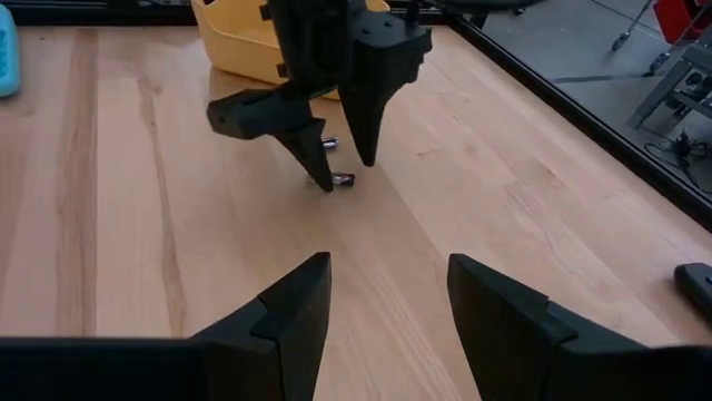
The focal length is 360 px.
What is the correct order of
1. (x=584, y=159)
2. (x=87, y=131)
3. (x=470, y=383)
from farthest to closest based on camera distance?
(x=584, y=159) → (x=87, y=131) → (x=470, y=383)

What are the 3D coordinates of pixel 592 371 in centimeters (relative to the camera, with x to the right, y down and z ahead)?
(3.3, 2.4, 5.0)

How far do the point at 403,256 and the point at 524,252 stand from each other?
107mm

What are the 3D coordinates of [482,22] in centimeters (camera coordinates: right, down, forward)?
(22.7, -32.9, 65.1)

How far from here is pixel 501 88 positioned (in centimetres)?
50.2

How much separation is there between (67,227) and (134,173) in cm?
6.2

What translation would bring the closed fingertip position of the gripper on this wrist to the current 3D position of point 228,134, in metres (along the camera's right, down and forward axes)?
(-0.087, -0.059, 0.103)

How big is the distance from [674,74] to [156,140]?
9.643 ft

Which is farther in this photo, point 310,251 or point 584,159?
point 584,159

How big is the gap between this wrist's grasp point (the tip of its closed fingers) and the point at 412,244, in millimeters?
178

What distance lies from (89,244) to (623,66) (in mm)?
4003

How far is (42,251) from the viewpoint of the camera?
8.94 inches

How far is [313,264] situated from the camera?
3.67 inches

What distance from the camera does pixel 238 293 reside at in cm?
23.1

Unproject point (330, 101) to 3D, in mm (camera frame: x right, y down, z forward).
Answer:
(-31, -114, 404)

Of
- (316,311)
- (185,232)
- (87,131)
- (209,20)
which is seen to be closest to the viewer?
(316,311)

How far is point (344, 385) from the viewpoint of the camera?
8.02 inches

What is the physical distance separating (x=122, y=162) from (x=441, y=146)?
0.296 m

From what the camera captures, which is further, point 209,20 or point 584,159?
point 584,159

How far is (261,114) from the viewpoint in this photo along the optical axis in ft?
0.713

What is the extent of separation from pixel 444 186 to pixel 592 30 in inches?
173.99

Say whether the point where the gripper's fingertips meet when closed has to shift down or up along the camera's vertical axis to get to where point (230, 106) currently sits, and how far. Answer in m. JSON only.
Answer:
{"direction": "up", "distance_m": 0.075}

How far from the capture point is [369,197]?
312 mm

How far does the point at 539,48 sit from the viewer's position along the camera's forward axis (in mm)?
3059

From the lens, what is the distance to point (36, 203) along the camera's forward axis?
25.0 centimetres

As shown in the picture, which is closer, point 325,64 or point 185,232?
point 325,64

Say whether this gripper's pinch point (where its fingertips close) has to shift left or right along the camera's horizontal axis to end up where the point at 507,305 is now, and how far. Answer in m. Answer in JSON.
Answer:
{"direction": "right", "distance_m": 0.020}
